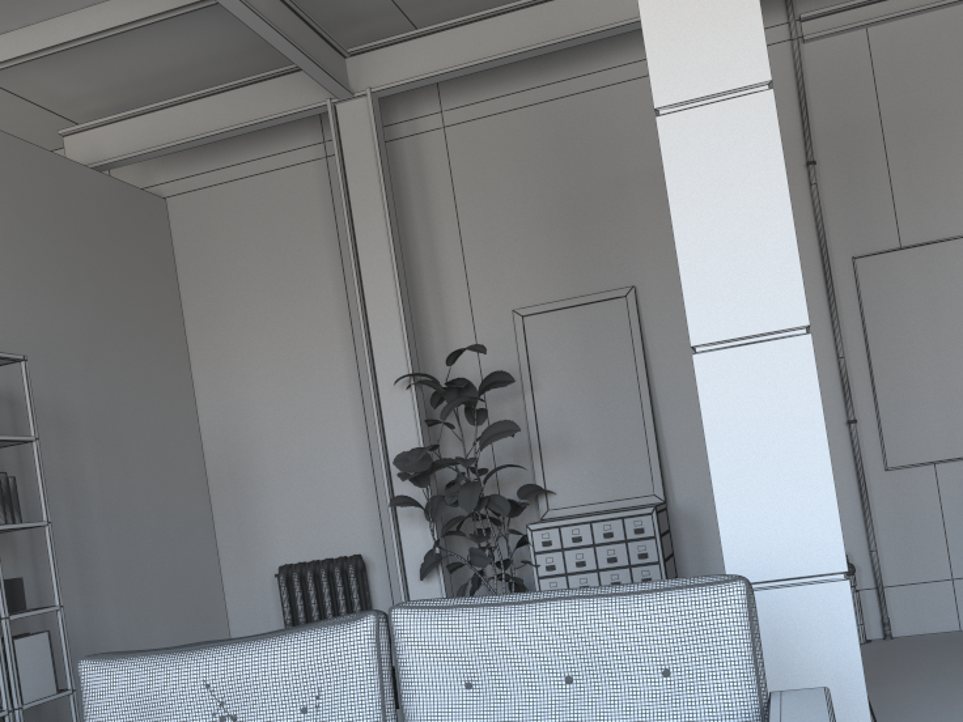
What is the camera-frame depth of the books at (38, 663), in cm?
555.8
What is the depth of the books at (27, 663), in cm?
557.2
